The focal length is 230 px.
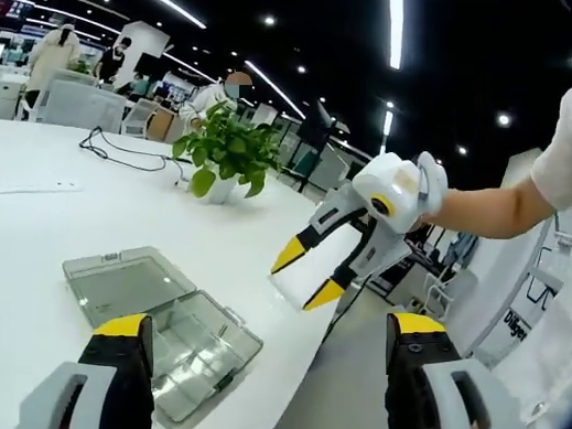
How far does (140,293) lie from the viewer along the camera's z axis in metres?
0.239

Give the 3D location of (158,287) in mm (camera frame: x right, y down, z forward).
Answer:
(-172, 99, 269)

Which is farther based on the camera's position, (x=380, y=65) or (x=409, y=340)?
(x=380, y=65)

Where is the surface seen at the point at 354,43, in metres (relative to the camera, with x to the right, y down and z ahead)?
(1.103, -2.596, 2.734)

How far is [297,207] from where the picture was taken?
1353mm

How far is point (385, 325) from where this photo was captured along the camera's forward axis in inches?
12.57

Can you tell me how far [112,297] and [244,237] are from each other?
0.426m

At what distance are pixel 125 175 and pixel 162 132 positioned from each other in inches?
174.84

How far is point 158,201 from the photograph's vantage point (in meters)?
0.537

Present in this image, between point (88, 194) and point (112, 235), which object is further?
point (88, 194)

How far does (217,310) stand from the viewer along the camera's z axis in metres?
0.276

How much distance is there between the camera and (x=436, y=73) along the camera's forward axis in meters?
2.290

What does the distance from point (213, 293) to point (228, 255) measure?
0.146m

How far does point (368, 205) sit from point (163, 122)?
4996 millimetres

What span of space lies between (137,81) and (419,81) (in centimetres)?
440.6

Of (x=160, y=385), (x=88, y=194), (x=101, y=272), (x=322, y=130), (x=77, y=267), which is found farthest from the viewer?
(x=322, y=130)

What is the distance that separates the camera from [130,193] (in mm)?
483

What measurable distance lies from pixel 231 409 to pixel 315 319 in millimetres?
283

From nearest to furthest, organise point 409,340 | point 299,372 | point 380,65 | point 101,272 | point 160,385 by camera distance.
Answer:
point 409,340 < point 160,385 < point 101,272 < point 299,372 < point 380,65

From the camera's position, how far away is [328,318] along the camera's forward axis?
0.468m

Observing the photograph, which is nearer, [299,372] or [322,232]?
[322,232]

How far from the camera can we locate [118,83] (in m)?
3.425

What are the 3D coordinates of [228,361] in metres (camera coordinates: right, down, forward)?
(-0.070, 0.190, 0.249)
